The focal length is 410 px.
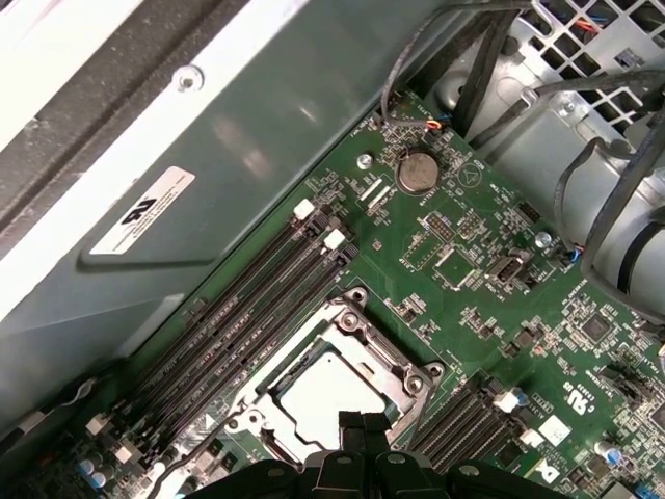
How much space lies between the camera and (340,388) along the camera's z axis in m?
0.206

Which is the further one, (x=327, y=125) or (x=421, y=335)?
(x=421, y=335)

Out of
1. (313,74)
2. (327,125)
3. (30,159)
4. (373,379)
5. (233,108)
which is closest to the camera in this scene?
(30,159)

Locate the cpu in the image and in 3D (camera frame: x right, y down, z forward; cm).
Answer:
[323,400], at (-0.4, 7.3, 20.7)

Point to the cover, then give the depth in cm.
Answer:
[358,331], 20.9 cm

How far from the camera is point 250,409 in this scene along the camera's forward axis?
210mm

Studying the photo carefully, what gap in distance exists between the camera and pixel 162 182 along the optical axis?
101 millimetres

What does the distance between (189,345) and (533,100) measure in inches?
8.96

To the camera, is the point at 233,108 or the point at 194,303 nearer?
the point at 233,108

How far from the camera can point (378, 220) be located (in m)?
0.214

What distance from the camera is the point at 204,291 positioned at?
0.706 ft

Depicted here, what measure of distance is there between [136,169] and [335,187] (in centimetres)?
15.3

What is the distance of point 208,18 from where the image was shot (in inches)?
2.58

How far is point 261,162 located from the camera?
0.495ft

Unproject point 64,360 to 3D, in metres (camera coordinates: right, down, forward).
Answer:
(-0.104, 0.041, 0.158)

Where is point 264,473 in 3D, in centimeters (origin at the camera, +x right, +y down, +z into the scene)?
(-1.6, 5.3, 9.8)

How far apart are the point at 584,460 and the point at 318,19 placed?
240 mm

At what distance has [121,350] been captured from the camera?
0.692ft

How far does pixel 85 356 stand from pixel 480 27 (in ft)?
0.839
